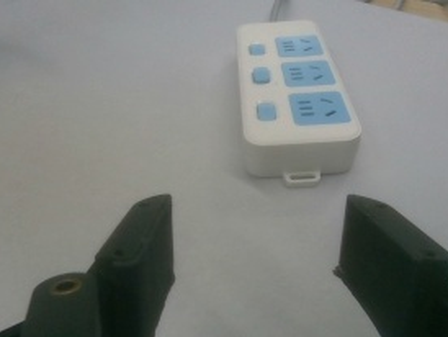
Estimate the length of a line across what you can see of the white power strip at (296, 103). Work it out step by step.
Real size ≈ 6.9 cm
Edges: (242, 107), (348, 100)
Apparent size = √((348 - 242)² + (107 - 100)²) = 106 px
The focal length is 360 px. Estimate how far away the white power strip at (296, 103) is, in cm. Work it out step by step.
Depth = focal length · real size / apparent size = 360 · 6.9 / 106 = 23.4 cm
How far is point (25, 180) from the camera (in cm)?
24.3
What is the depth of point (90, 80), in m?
0.324
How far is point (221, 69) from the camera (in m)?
0.323
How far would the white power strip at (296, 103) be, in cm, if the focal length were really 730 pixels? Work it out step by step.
Depth = focal length · real size / apparent size = 730 · 6.9 / 106 = 47.5 cm
